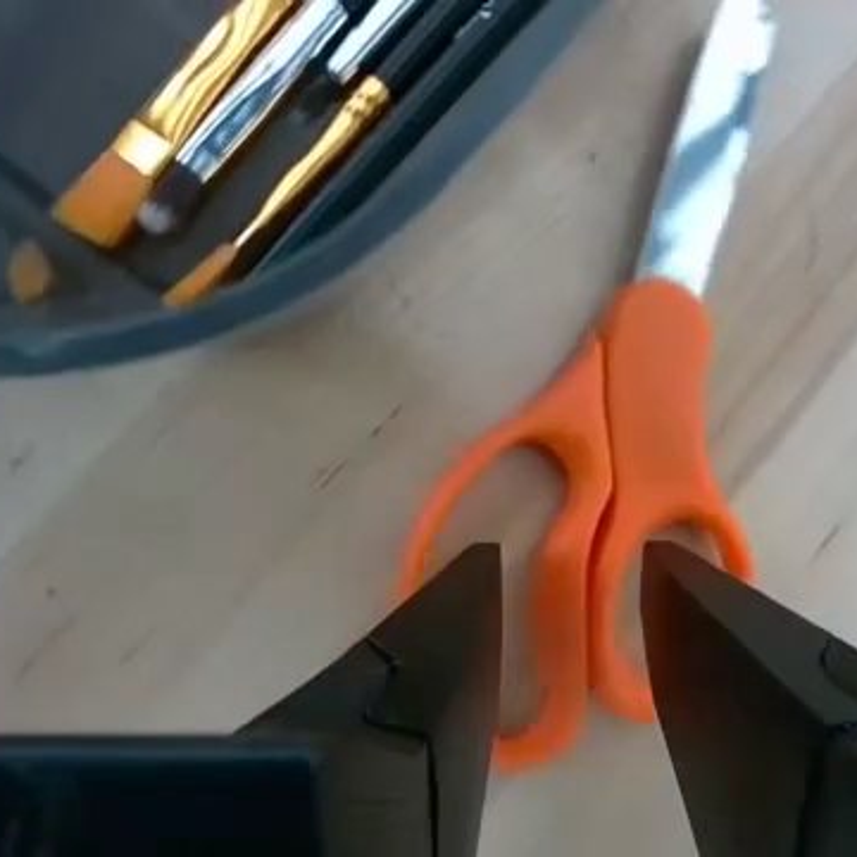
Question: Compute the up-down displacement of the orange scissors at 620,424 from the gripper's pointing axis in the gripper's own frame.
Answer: Up: 1.6 cm

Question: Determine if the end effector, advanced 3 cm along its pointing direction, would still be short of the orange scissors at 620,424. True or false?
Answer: False

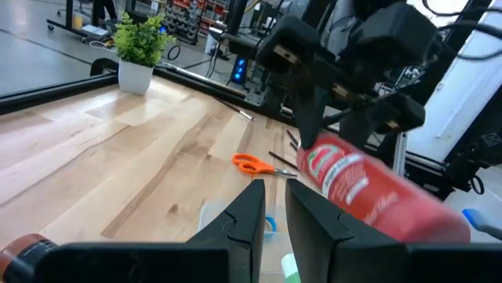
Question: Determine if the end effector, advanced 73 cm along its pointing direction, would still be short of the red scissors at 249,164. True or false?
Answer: False

